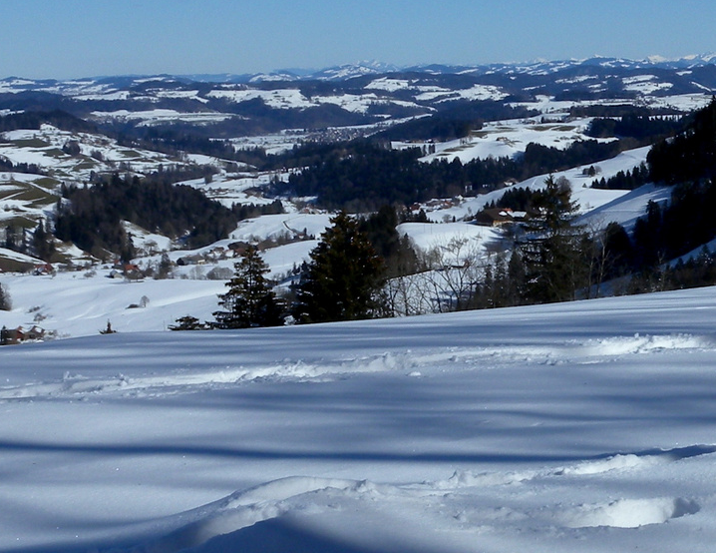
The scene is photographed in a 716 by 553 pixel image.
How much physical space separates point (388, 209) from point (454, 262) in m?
16.9

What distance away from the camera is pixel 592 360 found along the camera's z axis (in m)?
6.19

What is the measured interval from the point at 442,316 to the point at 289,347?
9.49ft

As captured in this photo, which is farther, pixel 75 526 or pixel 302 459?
pixel 302 459

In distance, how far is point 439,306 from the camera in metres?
34.3

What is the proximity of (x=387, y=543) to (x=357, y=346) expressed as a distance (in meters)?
5.01

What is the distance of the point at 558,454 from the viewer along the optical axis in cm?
383

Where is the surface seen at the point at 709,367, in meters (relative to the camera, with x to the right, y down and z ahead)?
(2.10, 0.56, 5.67)

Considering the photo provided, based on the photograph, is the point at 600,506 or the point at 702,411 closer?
the point at 600,506

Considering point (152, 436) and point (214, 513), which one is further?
point (152, 436)

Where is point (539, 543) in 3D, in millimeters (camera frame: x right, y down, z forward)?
(507, 754, 2572)

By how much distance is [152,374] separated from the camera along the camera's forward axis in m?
6.47

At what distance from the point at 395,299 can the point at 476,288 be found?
371 cm

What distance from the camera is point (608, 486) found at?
3.14 meters

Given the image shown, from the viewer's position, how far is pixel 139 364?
7.04m

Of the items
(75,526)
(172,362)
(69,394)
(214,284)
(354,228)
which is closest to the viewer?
(75,526)

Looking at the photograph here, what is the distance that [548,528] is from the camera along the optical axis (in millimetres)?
2698

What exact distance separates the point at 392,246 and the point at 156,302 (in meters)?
18.4

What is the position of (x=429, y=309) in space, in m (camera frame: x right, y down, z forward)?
(2.67, 1.31, 34.82)

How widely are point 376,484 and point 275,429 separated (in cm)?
151

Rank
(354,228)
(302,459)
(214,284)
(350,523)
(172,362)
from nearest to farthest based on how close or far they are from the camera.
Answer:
(350,523) → (302,459) → (172,362) → (354,228) → (214,284)

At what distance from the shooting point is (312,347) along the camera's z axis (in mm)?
7658

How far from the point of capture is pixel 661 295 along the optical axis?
12.2 metres
